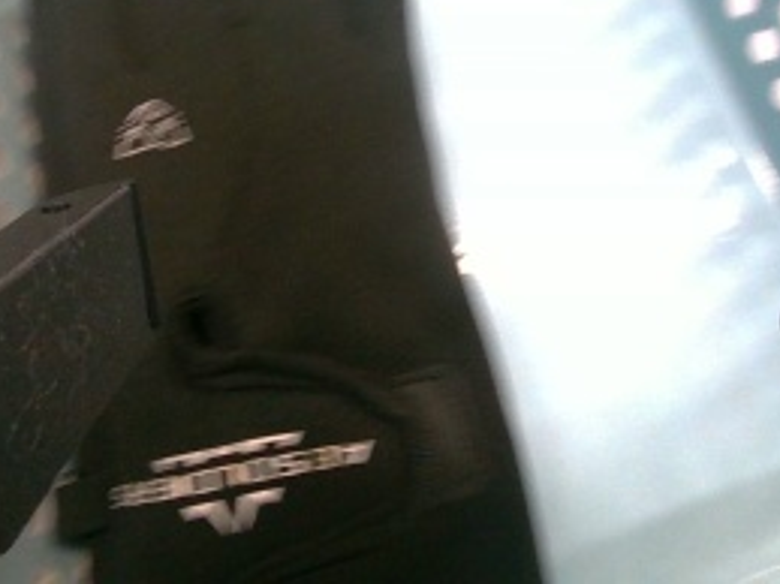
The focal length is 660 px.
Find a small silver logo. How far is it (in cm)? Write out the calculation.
Pixel: (155, 127)
Opposite edges: (116, 133), (184, 119)
Size in pixels = √((184 - 116)² + (133 - 119)²) = 69 px
Physical size ≈ 1.6 cm
Distance from the camera = focal length · physical size / size in pixels = 660 · 1.6 / 69 = 15.3 cm
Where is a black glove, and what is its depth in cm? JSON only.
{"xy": [296, 456], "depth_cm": 13.9}
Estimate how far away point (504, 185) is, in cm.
18.0
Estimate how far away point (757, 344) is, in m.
0.170
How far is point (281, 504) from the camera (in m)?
0.137
